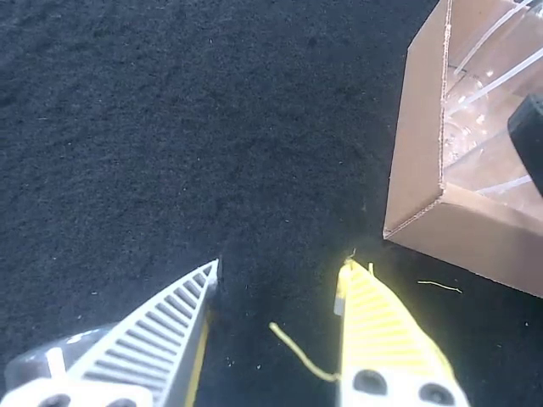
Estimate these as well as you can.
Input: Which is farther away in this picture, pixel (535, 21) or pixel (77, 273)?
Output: pixel (535, 21)
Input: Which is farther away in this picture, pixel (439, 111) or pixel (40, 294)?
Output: pixel (439, 111)
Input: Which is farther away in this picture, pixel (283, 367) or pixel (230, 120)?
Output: pixel (230, 120)
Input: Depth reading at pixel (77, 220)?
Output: approximately 16.6 cm
